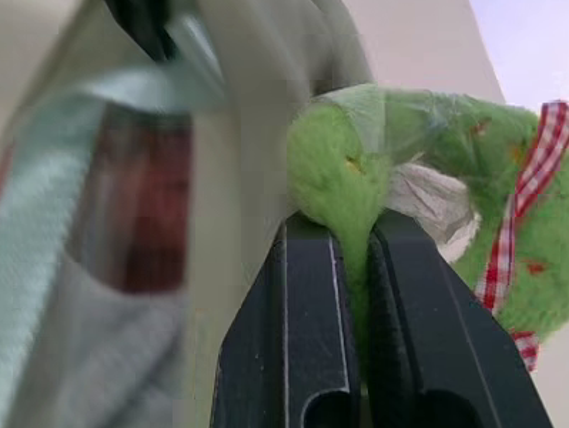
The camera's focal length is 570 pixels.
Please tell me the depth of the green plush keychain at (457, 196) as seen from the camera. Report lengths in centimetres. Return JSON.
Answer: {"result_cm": 11.0}
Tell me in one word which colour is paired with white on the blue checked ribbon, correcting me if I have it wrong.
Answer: Red
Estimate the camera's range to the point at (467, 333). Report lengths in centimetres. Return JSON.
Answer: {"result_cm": 6.4}
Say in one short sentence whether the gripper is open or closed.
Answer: The gripper is closed, pinching part of a fuzzy green item.
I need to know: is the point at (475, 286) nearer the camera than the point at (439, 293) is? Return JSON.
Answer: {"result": false}
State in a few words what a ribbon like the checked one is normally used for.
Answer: Tying or decorating things
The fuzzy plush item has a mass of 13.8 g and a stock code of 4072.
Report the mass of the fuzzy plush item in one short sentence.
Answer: The fuzzy plush item has a mass of 13.8 g.
